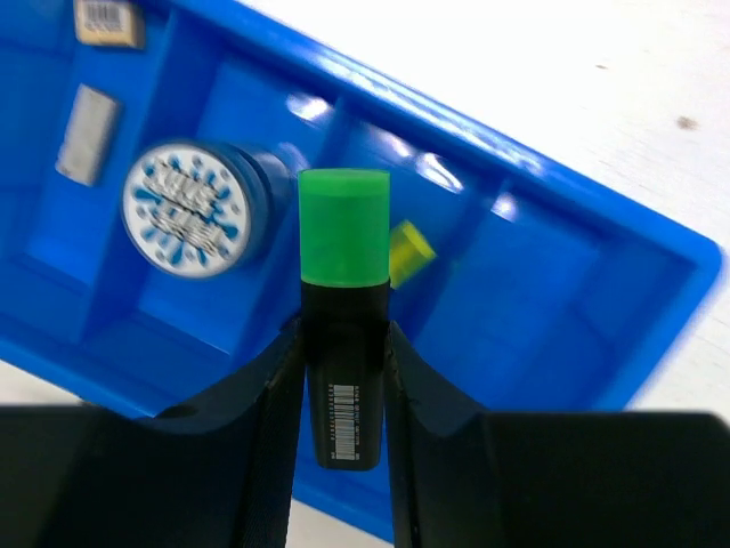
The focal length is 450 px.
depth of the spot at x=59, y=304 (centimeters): 26
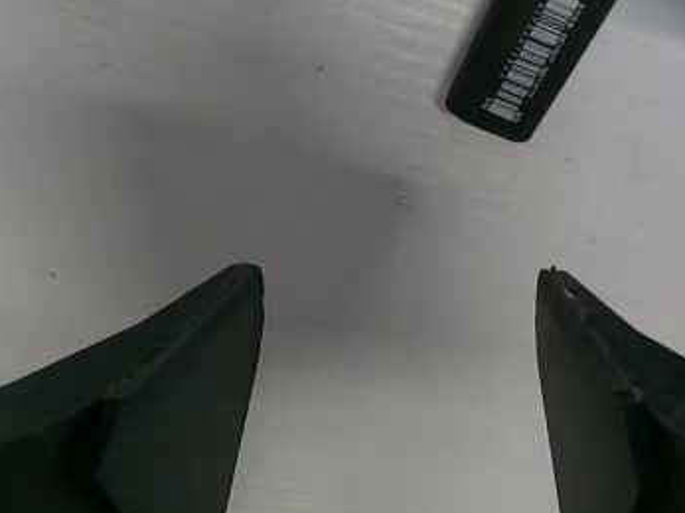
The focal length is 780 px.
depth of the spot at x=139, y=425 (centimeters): 9
